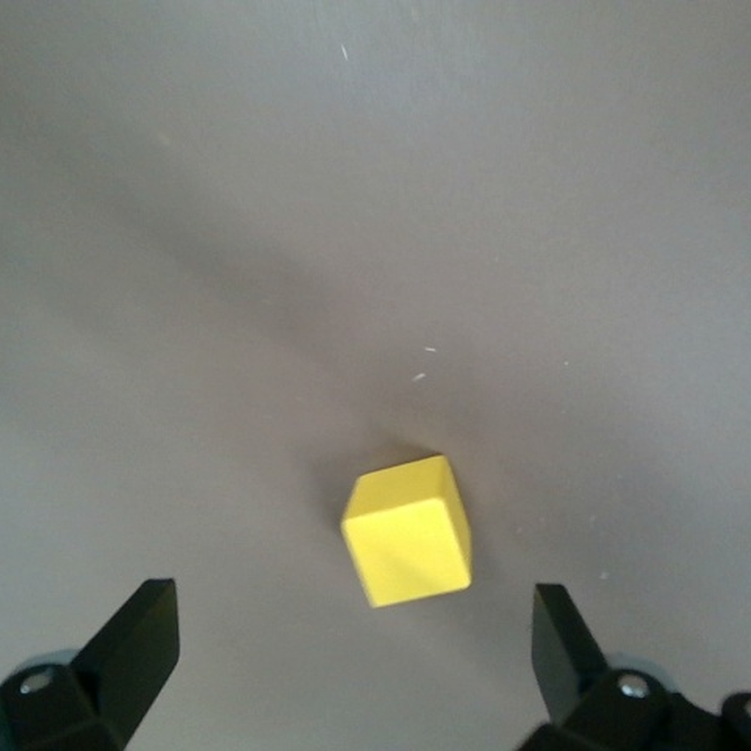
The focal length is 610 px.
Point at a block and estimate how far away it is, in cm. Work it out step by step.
Position in the image: (409, 534)
Opposite edges: (388, 468), (425, 598)
Span in the image = √((425 − 388)² + (598 − 468)²) = 135 px
Actual span ≈ 6.4 cm
Distance from the camera = focal length × actual span ÷ span in the image = 610 × 6.4 ÷ 135 = 28.9 cm
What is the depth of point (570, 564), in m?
0.325
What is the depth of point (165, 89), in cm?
28.0
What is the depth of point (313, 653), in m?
0.358
